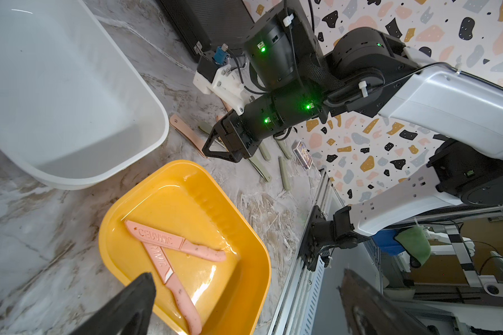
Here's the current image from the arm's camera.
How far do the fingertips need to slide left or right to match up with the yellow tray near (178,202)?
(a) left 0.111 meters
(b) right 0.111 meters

(a)

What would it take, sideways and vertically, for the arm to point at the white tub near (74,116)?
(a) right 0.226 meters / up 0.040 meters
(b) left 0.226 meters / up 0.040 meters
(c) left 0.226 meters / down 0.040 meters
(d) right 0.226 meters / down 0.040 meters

(b)

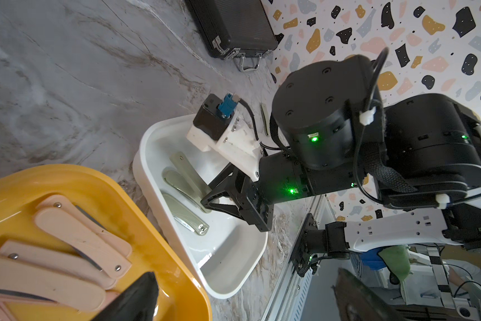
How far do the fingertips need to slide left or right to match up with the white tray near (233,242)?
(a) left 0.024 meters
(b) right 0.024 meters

(a)

